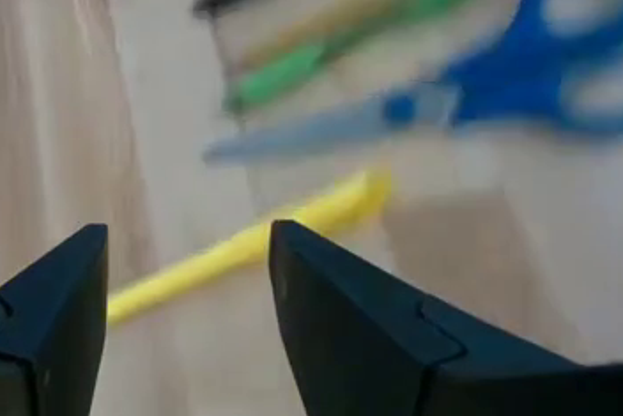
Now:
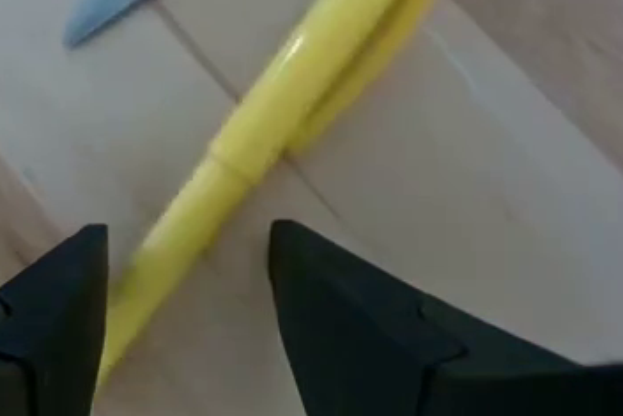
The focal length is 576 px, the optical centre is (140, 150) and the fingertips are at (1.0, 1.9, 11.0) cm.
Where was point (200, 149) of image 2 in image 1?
[230, 236]
